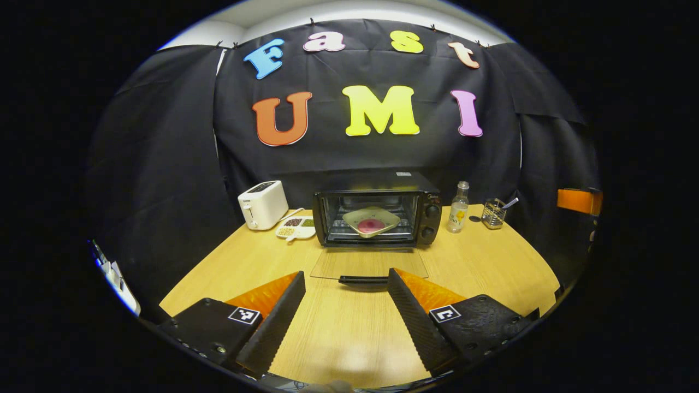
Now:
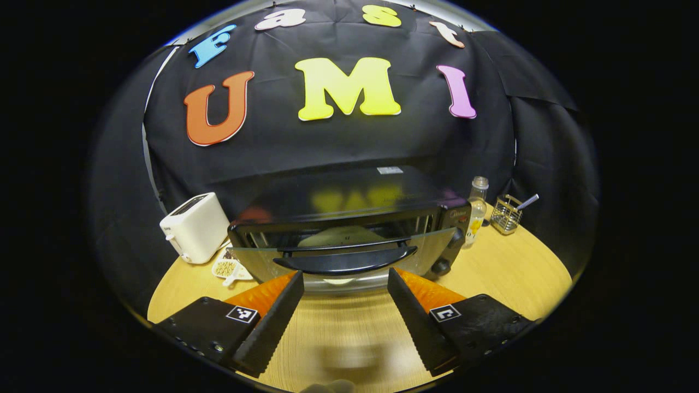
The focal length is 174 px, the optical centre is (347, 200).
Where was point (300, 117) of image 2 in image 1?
[347, 132]
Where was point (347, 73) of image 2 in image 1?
[381, 100]
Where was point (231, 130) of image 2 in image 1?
[295, 137]
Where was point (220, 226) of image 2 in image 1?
[282, 205]
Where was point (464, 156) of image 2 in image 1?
[470, 167]
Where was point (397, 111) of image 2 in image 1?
[417, 131]
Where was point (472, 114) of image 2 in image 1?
[478, 133]
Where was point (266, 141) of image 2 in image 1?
[321, 148]
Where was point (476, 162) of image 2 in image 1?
[483, 175]
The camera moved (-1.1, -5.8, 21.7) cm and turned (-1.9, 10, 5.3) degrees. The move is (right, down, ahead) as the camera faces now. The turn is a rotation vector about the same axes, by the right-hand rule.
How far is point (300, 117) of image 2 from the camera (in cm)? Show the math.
In image 1: (347, 132)
Lens distortion: too large to triangulate
Depth ≈ 46.4 cm
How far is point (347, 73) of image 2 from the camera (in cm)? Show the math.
In image 1: (381, 100)
Lens distortion: too large to triangulate
Depth ≈ 42.4 cm
